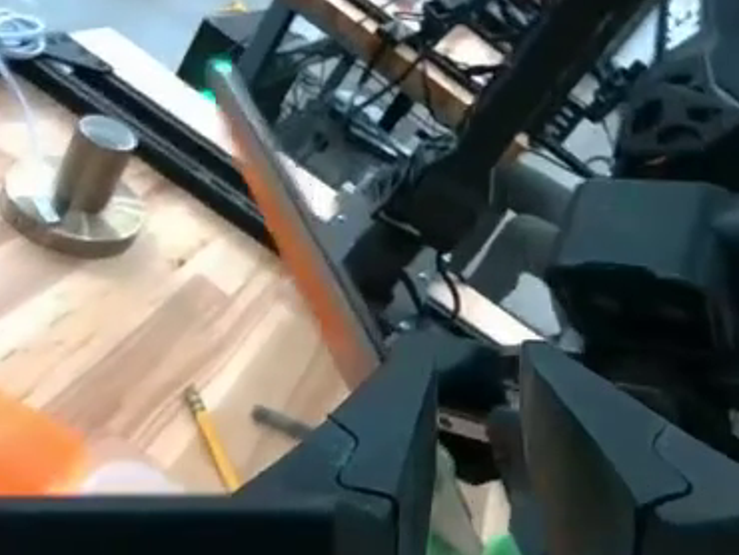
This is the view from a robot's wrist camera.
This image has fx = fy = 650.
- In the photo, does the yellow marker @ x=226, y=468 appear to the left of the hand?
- Yes.
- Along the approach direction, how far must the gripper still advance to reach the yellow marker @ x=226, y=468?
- 238 millimeters.
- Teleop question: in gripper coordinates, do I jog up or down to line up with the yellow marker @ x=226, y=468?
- Down.
